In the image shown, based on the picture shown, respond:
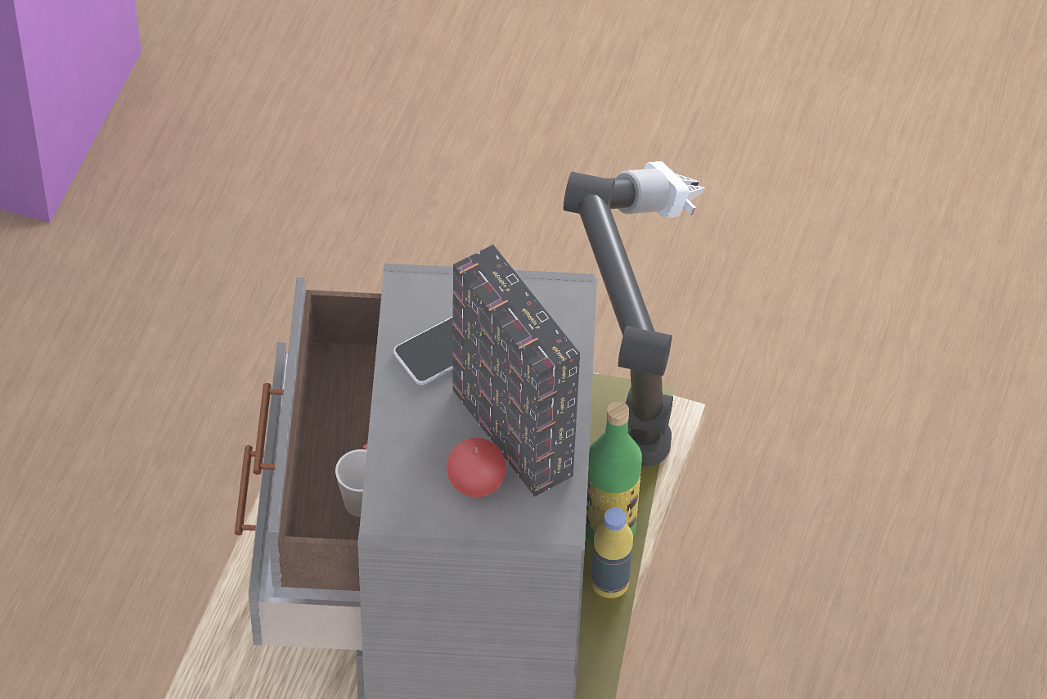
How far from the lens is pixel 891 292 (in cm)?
600.5

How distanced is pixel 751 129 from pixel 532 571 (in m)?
2.22

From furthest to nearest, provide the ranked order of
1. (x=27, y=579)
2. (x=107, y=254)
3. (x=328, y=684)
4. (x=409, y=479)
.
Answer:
1. (x=107, y=254)
2. (x=27, y=579)
3. (x=328, y=684)
4. (x=409, y=479)

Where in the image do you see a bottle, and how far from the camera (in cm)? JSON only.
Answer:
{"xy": [613, 471], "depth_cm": 452.3}

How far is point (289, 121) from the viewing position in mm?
6214

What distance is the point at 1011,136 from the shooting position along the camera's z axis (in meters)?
6.23

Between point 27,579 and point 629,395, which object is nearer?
point 629,395

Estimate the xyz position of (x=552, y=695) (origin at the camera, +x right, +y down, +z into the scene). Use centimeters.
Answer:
(3.9, 47.0, 441.7)

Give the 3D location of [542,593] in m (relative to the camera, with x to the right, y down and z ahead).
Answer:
(0.025, 0.314, 4.201)

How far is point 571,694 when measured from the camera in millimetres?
4413

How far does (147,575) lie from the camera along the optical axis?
5.62 metres

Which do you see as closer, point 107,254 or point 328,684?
point 328,684

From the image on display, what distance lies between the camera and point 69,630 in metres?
5.55

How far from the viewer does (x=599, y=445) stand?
4519 mm

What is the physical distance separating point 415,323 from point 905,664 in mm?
1566

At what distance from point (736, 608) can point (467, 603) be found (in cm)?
144.6

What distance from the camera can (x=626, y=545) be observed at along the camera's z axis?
4.54 m

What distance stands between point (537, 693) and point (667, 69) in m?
2.16
